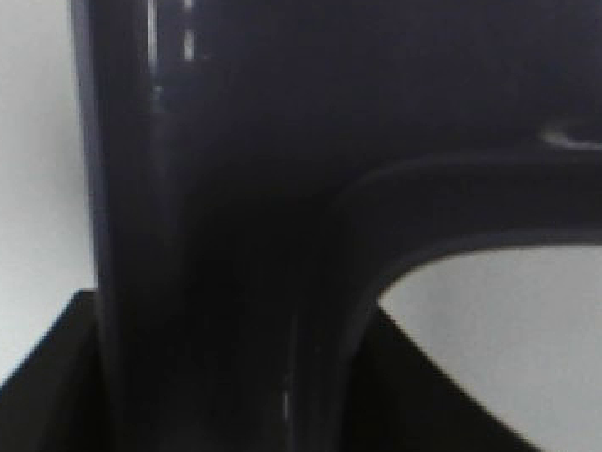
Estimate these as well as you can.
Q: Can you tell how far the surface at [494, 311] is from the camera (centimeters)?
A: Roughly 15.8 cm.
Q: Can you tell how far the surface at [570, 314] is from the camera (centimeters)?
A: Roughly 15.8 cm.
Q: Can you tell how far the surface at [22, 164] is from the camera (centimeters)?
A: Roughly 14.8 cm.
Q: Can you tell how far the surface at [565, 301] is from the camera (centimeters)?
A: Roughly 15.7 cm.
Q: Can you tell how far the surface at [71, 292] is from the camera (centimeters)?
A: Roughly 15.9 cm.
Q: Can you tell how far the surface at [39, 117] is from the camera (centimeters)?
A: Roughly 14.4 cm.
